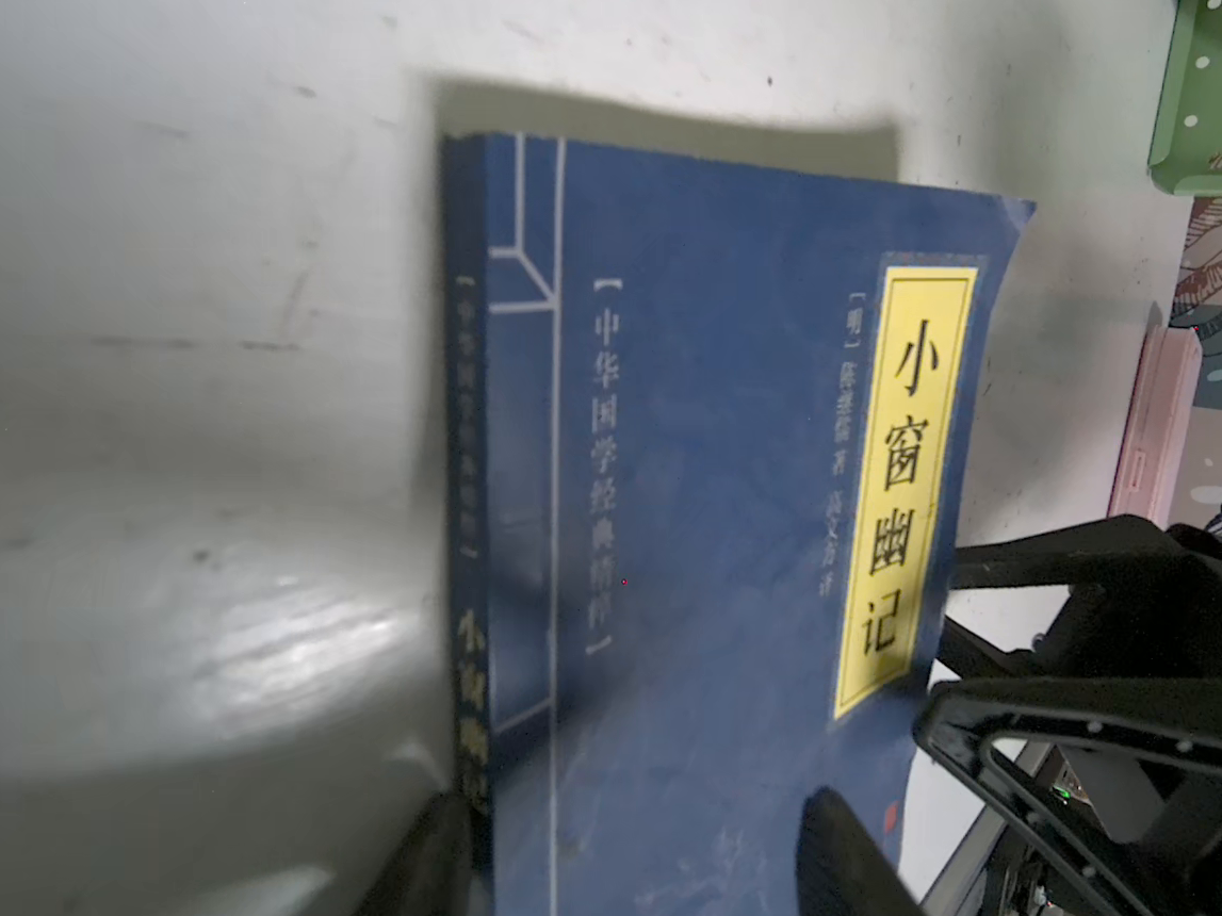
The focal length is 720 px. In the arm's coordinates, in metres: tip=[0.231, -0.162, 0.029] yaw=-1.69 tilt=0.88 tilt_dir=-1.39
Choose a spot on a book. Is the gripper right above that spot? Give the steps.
Book: pixel (699, 508)
Spot straight below the gripper: (565, 786)
Offset right in the picture ≈ 0.024 m
Offset up in the picture ≈ 0.032 m
Picture right, in the arm's axes = (cos(yaw), sin(yaw)) = (cos(-1.69), sin(-1.69)) = (-0.119, -0.993)
Picture up, in the arm's axes = (-sin(yaw), cos(yaw)) = (0.993, -0.119)
Move = offset right × picture right + offset up × picture up = 0.024 × (-0.119, -0.993) + 0.032 × (0.993, -0.119) = (0.029, -0.028) m
Goal = tip + move = (0.231, -0.162) + (0.029, -0.028) = (0.260, -0.190) m
Length of the move = √(0.029² + (-0.028)²) = 0.040 m
Lined up (within 0.02 m)? 0.040 ≥ 0.02, so no
